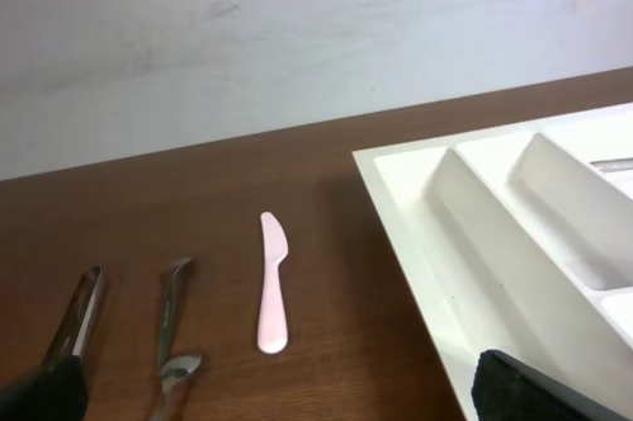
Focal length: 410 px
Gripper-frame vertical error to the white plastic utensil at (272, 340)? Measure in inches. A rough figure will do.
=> 5 inches down
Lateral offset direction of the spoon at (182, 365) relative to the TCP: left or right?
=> left
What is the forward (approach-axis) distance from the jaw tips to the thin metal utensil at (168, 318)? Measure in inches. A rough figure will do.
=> ~8 inches
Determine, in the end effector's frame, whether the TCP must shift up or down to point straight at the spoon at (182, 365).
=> down
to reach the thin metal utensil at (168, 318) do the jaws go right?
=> no
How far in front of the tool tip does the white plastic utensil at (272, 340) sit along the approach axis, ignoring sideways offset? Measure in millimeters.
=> ~162 millimeters
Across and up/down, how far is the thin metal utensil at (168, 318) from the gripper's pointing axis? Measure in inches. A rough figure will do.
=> 4 inches left and 6 inches down
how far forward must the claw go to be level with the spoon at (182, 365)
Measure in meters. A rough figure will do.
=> ~0.15 meters
